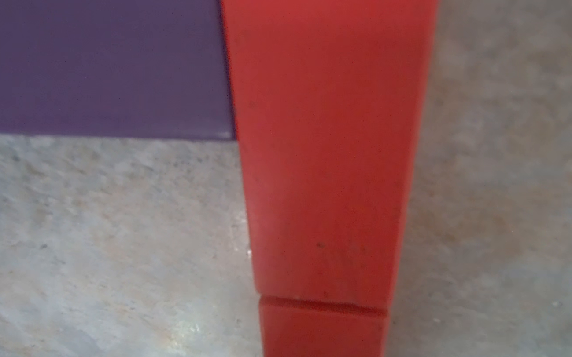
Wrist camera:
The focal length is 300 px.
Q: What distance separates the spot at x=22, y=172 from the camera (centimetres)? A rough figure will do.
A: 9 centimetres
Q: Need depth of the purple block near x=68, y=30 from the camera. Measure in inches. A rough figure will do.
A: 2 inches
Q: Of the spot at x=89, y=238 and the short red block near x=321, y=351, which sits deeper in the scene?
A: The spot at x=89, y=238
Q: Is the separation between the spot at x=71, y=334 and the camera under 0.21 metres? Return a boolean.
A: True
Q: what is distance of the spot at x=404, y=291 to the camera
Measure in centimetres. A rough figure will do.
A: 7 centimetres
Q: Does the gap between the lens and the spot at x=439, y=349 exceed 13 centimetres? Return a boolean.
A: False
